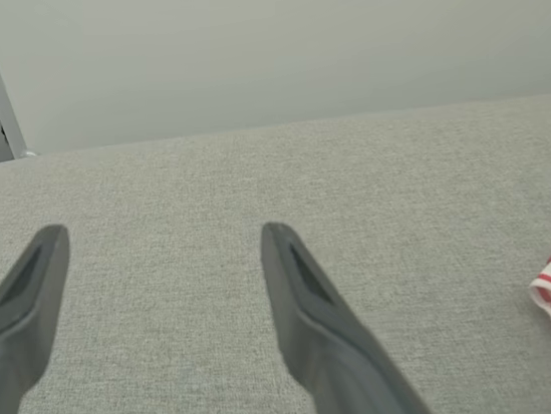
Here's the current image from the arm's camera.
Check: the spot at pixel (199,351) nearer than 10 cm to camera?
no
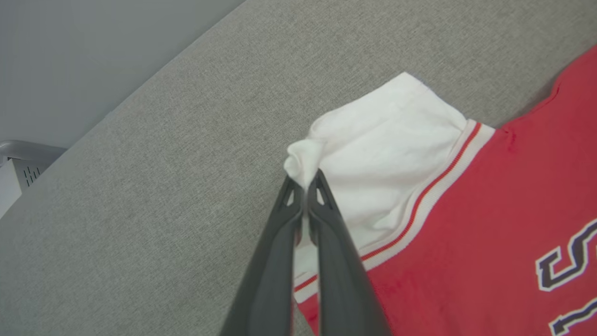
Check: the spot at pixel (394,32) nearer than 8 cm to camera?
no
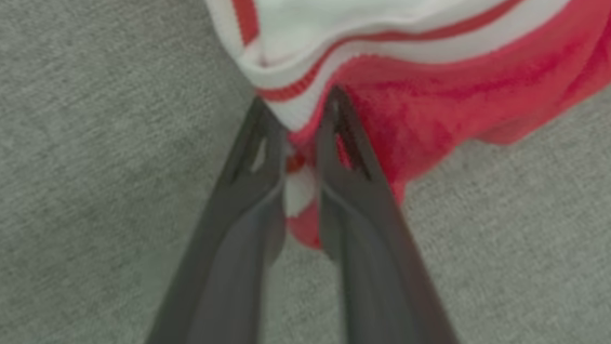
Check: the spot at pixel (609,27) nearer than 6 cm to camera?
no
